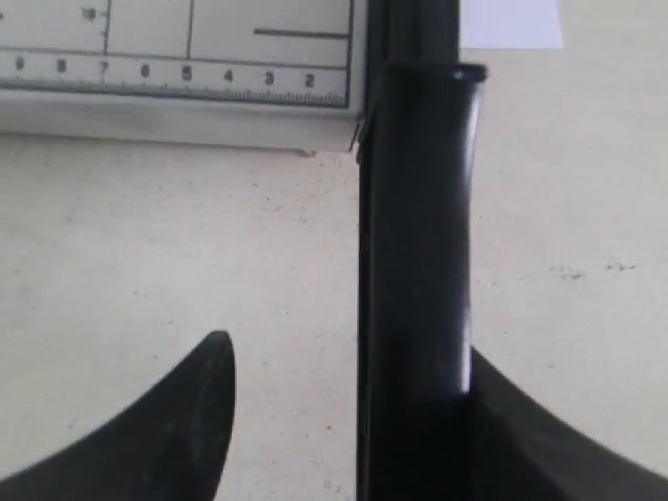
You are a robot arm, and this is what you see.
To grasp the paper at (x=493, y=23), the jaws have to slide right.
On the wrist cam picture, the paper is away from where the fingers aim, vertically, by 3 in up.
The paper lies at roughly 7 in from the camera.
